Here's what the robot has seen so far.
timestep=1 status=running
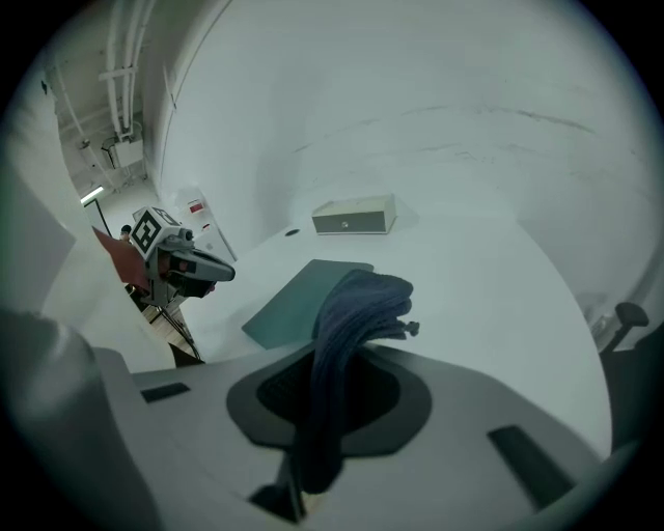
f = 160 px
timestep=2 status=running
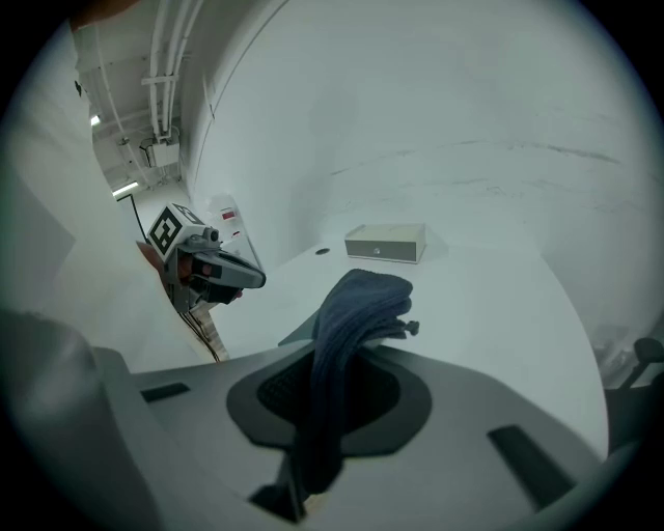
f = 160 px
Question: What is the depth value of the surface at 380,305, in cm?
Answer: 9.3 cm

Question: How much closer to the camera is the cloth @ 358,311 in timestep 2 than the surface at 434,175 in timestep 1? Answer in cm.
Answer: 25.7 cm

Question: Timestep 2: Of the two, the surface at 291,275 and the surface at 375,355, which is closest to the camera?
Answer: The surface at 375,355

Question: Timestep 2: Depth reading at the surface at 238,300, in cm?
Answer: 44.2 cm

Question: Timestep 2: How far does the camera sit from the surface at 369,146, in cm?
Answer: 43.0 cm

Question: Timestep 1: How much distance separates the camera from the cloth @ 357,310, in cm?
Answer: 9.0 cm

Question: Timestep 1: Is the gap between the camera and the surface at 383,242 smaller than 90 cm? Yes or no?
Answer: Yes

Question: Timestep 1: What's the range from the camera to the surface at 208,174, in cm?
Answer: 86.8 cm

